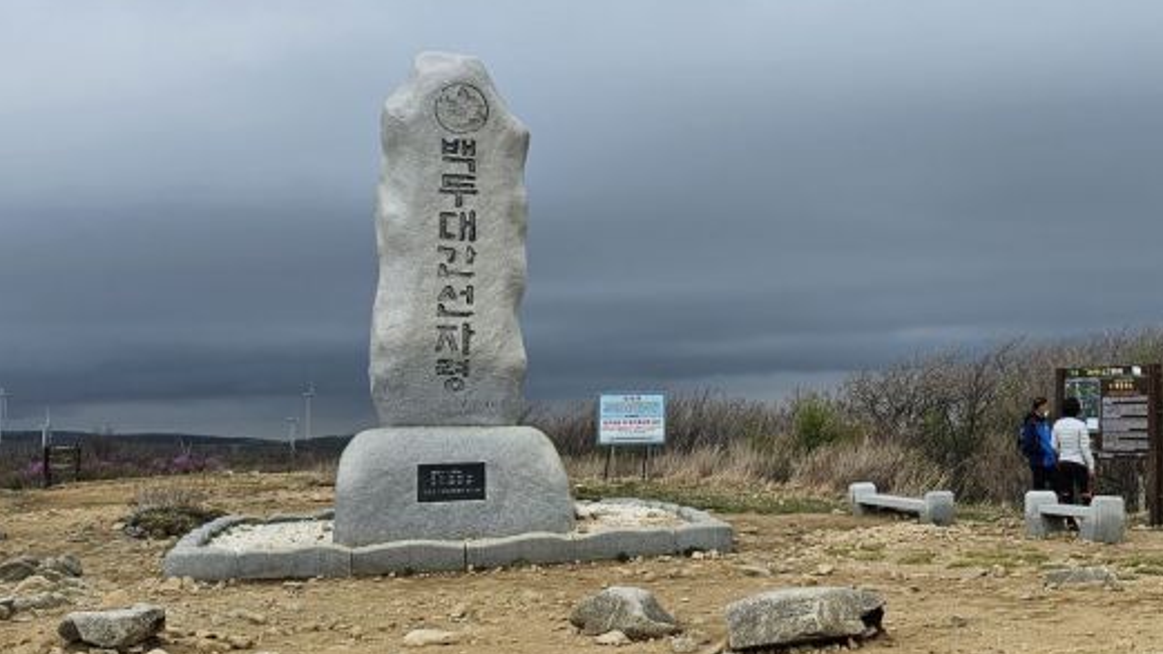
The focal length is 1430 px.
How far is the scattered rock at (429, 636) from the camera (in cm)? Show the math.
Edges: (402, 639), (457, 635)
True size ≈ 32.6 cm
Size in pixels = √((457 - 402)² + (639 - 635)²) = 55 px
Distance = focal length × true size / size in pixels = 1430 × 32.6 / 55 = 847.6 cm
